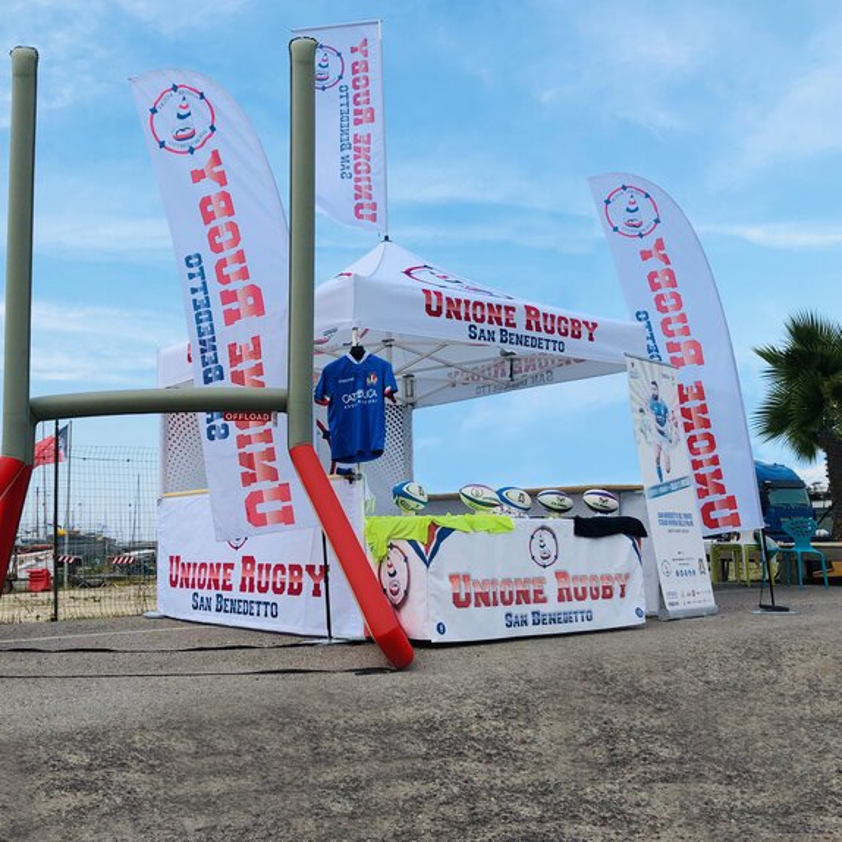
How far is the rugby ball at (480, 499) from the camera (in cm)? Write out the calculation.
Endpoints: (459, 498), (499, 498)
True span ≈ 32.8 cm
Apparent span = 499 − 459 = 40 px
Focal length ≈ 1010 px
Distance = focal length × true span ÷ apparent span = 1010 × 32.8 ÷ 40 = 828.2 cm
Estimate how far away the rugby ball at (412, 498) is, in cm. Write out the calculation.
Endpoints: (392, 498), (428, 498)
True span ≈ 29.3 cm
Apparent span = 428 − 392 = 36 px
Distance = focal length × true span ÷ apparent span = 1010 × 29.3 ÷ 36 = 822.0 cm
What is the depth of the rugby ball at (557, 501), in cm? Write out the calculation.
Endpoints: (537, 495), (573, 506)
True span ≈ 32.9 cm
Apparent span = √((573 − 537)² + (506 − 495)²) = 38 px
Distance = focal length × true span ÷ apparent span = 1010 × 32.9 ÷ 38 = 874.4 cm
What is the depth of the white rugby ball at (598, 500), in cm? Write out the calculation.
Endpoints: (582, 499), (619, 504)
True span ≈ 33.1 cm
Apparent span = √((619 − 582)² + (504 − 499)²) = 37 px
Distance = focal length × true span ÷ apparent span = 1010 × 33.1 ÷ 37 = 903.5 cm
